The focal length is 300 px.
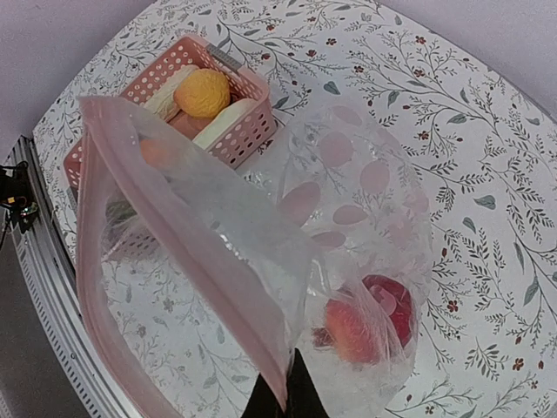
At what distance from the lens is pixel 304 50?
1.388ft

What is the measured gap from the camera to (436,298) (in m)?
0.293

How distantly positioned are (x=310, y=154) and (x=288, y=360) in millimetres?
313

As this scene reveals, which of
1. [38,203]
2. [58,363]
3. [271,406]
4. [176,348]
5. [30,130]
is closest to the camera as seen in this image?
[271,406]

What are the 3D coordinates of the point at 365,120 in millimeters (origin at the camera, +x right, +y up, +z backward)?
(113, 113, -367)

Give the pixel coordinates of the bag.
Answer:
(261, 252)

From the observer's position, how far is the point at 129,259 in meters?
0.394

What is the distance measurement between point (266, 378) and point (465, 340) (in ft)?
1.025

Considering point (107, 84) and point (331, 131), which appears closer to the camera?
point (331, 131)

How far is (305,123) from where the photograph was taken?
38.6 cm

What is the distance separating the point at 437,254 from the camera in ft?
1.001

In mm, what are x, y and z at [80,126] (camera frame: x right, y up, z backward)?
(-417, 168, -510)

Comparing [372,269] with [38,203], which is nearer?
[372,269]

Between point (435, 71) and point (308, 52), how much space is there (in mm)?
197

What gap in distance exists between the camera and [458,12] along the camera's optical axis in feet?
1.073

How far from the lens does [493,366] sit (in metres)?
0.252

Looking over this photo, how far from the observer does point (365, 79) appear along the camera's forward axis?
38.5 centimetres

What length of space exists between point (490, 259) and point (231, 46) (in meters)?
0.508
